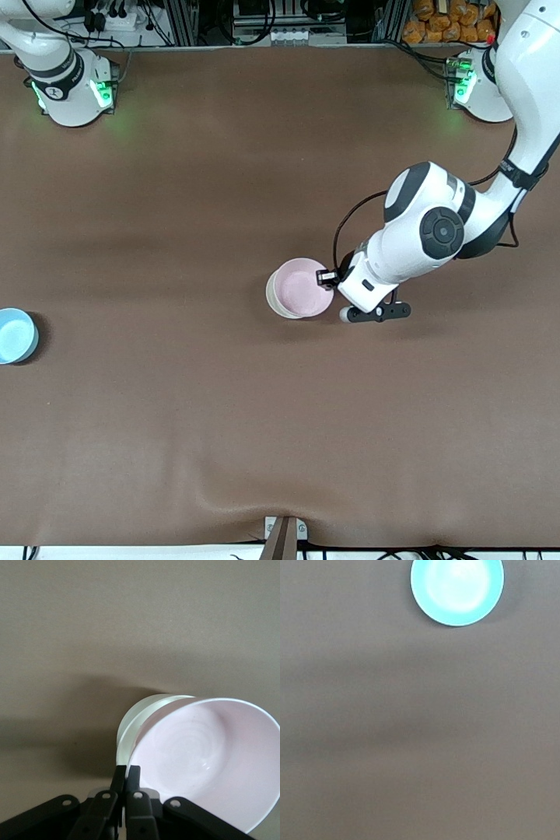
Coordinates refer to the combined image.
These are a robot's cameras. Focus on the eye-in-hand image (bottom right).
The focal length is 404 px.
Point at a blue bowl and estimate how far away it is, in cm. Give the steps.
Position in the image: (457, 577)
Endpoints: (410, 577), (504, 577)
Span in pixels = 504 - 410 = 94 px
Real span ≈ 12.4 cm
Depth = focal length · real span / span in pixels = 404 · 12.4 / 94 = 53.3 cm
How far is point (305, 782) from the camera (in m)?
0.65
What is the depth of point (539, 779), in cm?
63.9
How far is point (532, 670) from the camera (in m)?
0.59
